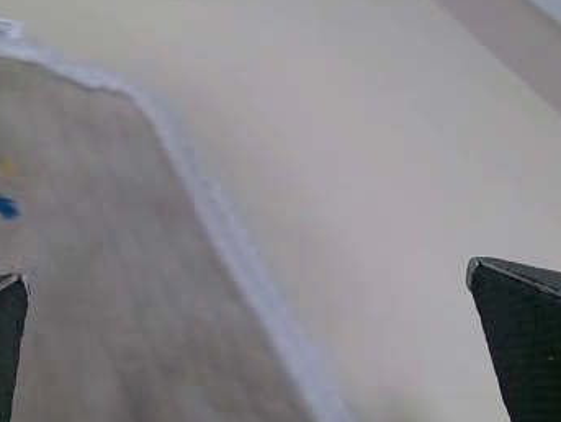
| closer one (pixel [125, 195], pixel [319, 421]) | Pixel [319, 421]. |
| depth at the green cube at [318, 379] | Not visible. |
| camera range to the towel at [128, 323] | 7.1 inches. |
| distance from camera to pixel [139, 408] | 6.2 inches. |
